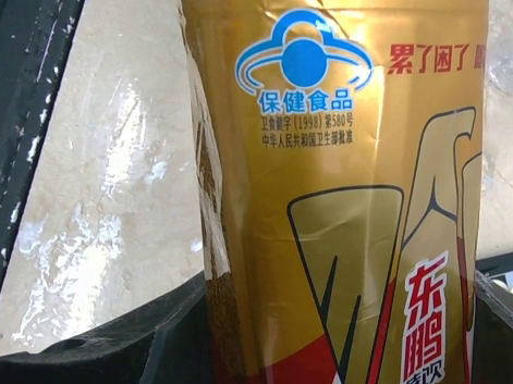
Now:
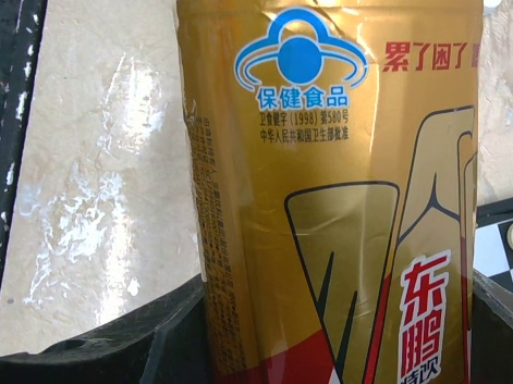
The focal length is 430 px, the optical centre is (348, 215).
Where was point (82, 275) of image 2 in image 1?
[73, 314]
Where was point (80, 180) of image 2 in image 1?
[81, 221]
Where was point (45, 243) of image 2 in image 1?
[40, 280]
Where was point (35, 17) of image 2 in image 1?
[55, 69]
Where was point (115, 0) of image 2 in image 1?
[131, 58]
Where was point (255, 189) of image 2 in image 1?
moved
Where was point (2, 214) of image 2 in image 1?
[2, 251]
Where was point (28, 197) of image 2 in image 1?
[30, 235]
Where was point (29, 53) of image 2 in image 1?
[47, 101]
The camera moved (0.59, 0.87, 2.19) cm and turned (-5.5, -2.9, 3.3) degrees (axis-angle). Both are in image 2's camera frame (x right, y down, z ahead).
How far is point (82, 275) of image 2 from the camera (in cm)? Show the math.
Same point in image 1: (73, 314)
Lens distortion: small
Without the rotation = (73, 314) rotated by (5.5, 2.9, -3.3) degrees = (112, 283)
Disparity in x = 112 − 82 = 30 px
Pixels from centre = 112 − 348 = -236 px
Depth = (focal length × move right − pixels from centre × move ahead) ÷ disparity = (430 × 0.59 − (-236) × 2.19) ÷ 30 = (253.7 − (-516.84)) ÷ 30 = 770.54 ÷ 30 = 25.7 cm
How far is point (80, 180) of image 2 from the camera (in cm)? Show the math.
Same point in image 1: (81, 221)
Lens distortion: small
Without the rotation = (81, 221) rotated by (5.5, 2.9, -3.3) degrees = (109, 194)
Disparity in x = 109 − 80 = 29 px
Pixels from centre = 109 − 348 = -239 px
Depth = (focal length × move right − pixels from centre × move ahead) ÷ disparity = (430 × 0.59 − (-239) × 2.19) ÷ 29 = (253.7 − (-523.41)) ÷ 29 = 777.11 ÷ 29 = 26.8 cm
